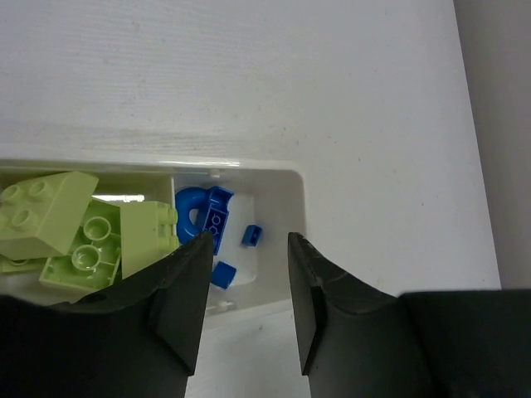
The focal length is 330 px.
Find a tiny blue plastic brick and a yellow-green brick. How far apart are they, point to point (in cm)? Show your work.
Tiny blue plastic brick: pixel (224, 273), depth: about 24.2 cm
Yellow-green brick: pixel (148, 223), depth: about 16.8 cm
Offset in the image plane: about 5.1 cm
Depth offset = 24.2 - 16.8 = 7.4 cm
Distance = sqrt(offset in the image plane^2 + depth offset^2) = sqrt(5.1^2 + 7.4^2) = 9.0 cm
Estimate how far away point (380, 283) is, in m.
0.356
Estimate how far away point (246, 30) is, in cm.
29.0
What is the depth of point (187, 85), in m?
0.255
